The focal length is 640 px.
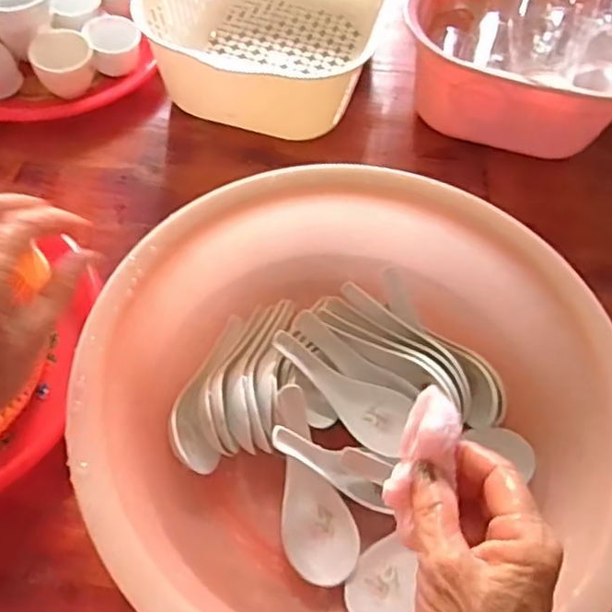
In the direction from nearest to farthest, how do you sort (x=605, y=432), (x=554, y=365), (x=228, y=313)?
(x=605, y=432)
(x=554, y=365)
(x=228, y=313)

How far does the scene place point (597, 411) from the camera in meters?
0.396

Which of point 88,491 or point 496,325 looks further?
point 496,325

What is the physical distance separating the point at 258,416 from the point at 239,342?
0.247 feet

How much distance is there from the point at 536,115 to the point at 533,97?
1.8 cm

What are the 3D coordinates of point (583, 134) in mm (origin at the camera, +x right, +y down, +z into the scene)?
(253, -157, 587)

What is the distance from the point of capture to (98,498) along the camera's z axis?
338 mm

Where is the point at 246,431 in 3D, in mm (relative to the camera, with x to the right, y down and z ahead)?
(-40, 82, 425)

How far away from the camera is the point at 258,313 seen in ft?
1.624

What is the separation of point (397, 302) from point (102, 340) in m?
0.223

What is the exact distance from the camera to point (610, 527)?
356 mm

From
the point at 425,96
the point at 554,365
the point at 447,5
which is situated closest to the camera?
the point at 554,365

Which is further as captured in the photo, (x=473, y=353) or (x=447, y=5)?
(x=447, y=5)

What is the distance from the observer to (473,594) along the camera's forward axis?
0.902ft

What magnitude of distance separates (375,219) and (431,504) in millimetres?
237

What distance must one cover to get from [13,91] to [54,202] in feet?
0.478

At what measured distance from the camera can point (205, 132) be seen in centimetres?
61.6

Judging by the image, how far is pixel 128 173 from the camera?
1.922 ft

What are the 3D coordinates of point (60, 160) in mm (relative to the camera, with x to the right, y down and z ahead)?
(-227, -135, 584)

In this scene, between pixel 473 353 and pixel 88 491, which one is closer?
pixel 88 491

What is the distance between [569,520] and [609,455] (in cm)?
4.5

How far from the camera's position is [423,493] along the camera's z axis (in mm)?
316

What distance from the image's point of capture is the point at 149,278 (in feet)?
1.363
